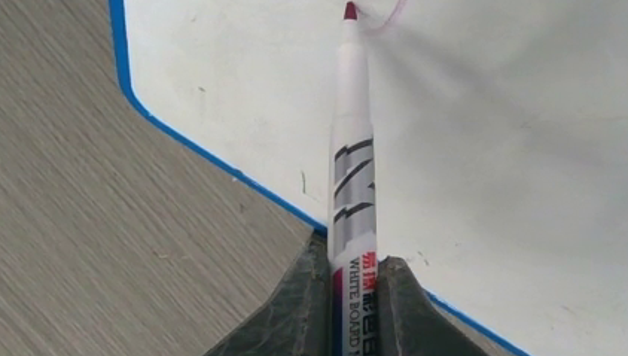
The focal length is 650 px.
The red-tipped white marker @ (350,121) or the point at (210,328), which one's closer? Answer in a sentence.
It's the red-tipped white marker @ (350,121).
Is the camera more than 60 cm away from the point at (250,197)?
no
please estimate depth for the point at (475,222)
Answer in a sentence.
The point at (475,222) sits about 22.9 cm away.
